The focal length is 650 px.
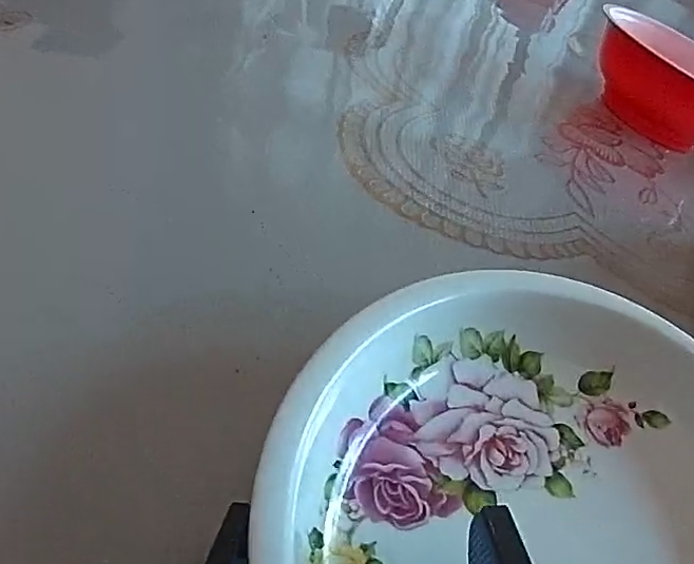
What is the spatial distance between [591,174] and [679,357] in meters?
0.15

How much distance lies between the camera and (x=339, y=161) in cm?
23.8

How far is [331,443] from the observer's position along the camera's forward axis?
0.418 ft

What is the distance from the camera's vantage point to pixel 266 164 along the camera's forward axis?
0.23 meters

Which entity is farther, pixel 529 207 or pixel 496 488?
pixel 529 207

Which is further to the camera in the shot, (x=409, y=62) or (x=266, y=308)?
(x=409, y=62)

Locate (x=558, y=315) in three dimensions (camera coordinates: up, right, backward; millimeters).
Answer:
(-8, 56, -166)

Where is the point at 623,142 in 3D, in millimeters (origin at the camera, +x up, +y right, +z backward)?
(81, 154, -335)

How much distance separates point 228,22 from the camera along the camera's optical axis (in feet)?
1.02

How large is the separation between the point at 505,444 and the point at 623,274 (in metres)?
0.12

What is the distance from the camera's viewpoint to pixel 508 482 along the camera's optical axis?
0.15 meters

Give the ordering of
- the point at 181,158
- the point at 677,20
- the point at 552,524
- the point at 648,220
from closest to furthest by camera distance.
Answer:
1. the point at 552,524
2. the point at 181,158
3. the point at 648,220
4. the point at 677,20

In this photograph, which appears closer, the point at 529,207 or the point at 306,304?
the point at 306,304

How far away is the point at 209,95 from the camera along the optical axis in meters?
0.25

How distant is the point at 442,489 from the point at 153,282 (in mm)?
94

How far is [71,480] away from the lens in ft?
0.41

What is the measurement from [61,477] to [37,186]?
4.09 inches

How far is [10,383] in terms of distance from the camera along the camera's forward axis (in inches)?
5.48

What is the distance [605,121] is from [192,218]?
0.26 metres

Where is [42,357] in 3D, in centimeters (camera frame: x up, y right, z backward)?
(-1.7, -7.5, -14.7)

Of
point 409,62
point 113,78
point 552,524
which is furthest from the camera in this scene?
point 409,62

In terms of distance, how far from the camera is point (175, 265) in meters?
0.18

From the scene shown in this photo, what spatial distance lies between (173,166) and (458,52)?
8.32 inches
